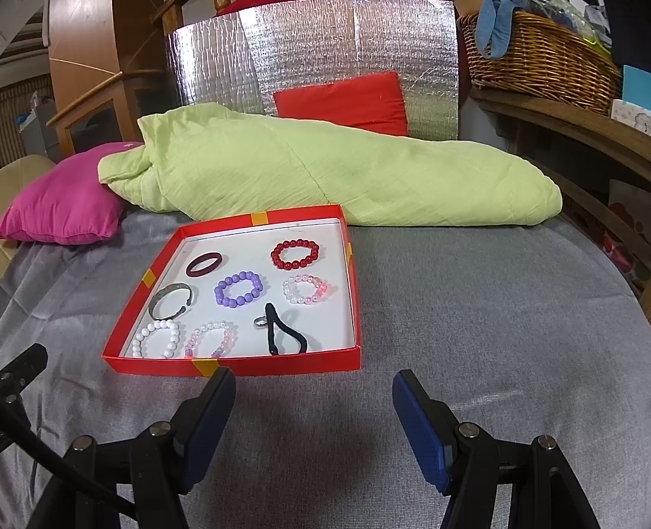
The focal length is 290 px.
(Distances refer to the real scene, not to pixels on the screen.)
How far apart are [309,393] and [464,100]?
105.9 centimetres

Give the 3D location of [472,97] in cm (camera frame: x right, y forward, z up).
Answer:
(51.4, 79.5, 59.9)

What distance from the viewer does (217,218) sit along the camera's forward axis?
17.90 inches

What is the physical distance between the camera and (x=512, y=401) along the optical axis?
18.2 centimetres

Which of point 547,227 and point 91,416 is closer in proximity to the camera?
point 91,416

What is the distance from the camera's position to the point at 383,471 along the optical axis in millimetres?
156

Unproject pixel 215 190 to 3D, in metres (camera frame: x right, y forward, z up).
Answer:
(-0.174, 0.430, 0.121)

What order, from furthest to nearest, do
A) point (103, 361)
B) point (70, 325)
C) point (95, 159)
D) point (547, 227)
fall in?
point (95, 159) → point (547, 227) → point (70, 325) → point (103, 361)

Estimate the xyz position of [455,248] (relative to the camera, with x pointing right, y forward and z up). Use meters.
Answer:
(0.179, 0.371, 0.026)

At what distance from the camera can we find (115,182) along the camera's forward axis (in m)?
0.449

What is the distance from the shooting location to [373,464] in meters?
0.161

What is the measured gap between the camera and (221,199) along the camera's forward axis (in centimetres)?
43.9

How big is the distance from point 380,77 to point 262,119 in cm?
54.9

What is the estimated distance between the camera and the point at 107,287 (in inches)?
14.74

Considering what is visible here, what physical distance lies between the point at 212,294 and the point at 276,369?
0.476 ft

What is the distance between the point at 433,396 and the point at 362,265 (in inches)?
7.35

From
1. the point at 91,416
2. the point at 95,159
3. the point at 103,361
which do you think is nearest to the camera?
the point at 91,416

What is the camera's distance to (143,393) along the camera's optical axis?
0.707 ft

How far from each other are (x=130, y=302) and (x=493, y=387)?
1.306 ft

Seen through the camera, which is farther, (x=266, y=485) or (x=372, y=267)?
(x=372, y=267)

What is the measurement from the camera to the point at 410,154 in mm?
418

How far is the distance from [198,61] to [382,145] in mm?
845
